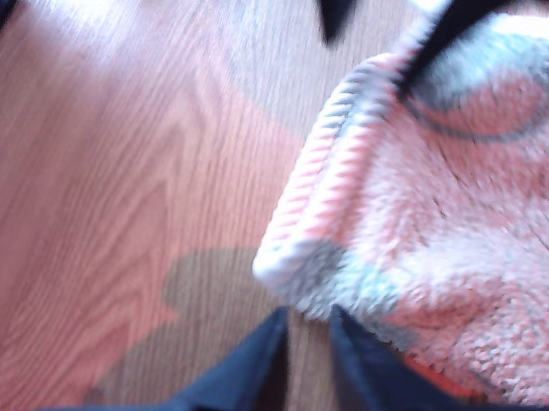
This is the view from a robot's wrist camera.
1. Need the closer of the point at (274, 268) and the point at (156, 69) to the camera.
the point at (274, 268)
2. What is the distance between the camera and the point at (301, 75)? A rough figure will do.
24 cm
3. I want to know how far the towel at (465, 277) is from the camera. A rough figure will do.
16 cm
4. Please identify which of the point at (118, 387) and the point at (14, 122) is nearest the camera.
the point at (118, 387)
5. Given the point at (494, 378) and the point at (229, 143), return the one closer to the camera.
the point at (494, 378)
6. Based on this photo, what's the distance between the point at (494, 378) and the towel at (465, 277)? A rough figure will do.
4 cm
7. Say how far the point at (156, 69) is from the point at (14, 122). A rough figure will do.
9 cm
